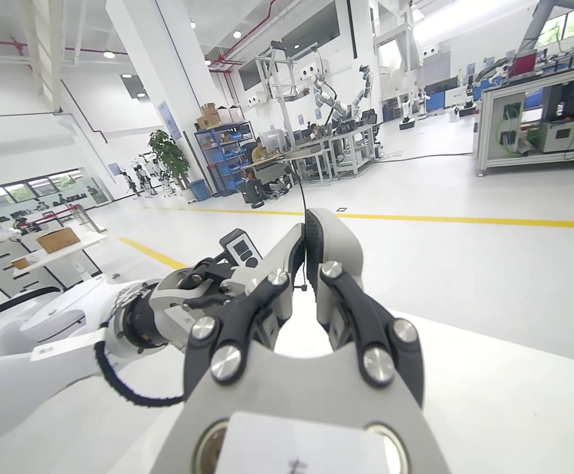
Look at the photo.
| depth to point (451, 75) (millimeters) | 4217 |
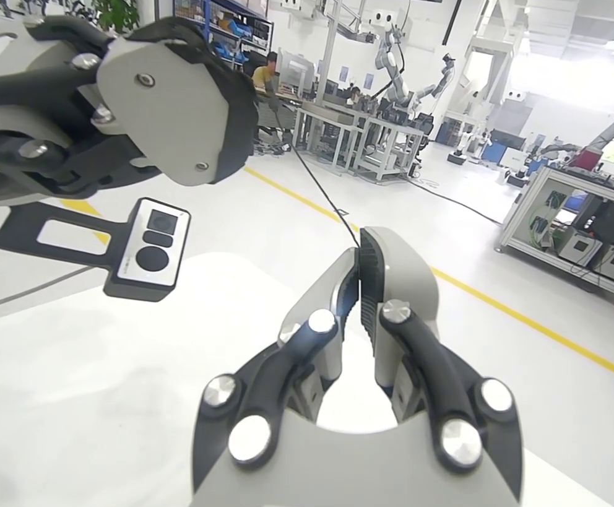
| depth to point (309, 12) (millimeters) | 4671 |
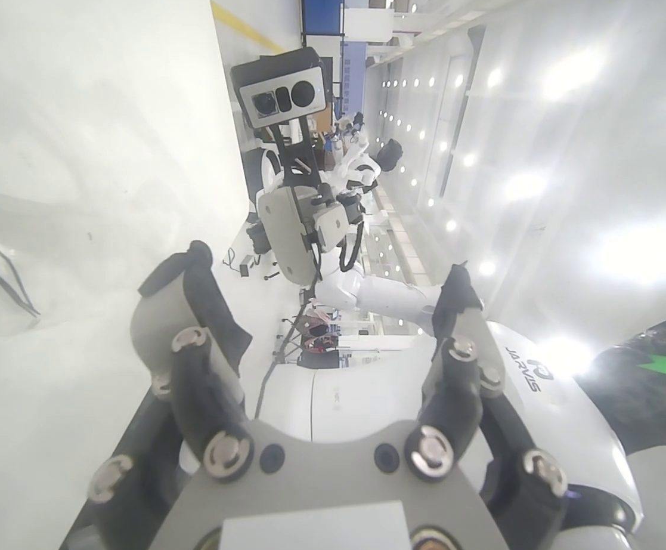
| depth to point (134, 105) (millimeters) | 337 |
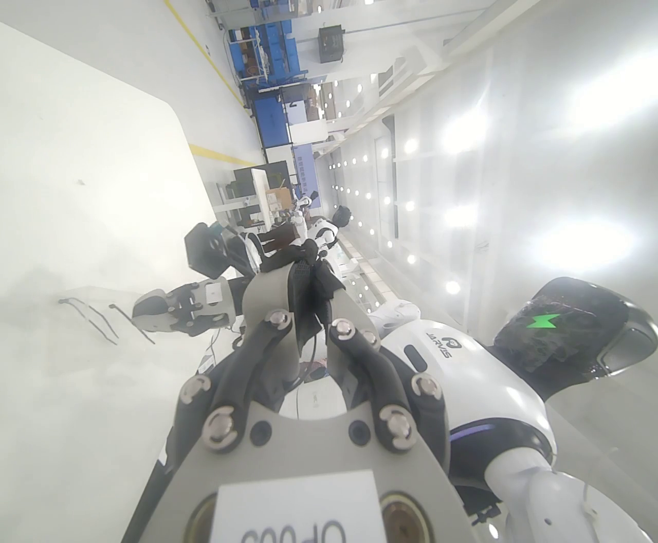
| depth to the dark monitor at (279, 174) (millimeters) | 3212 |
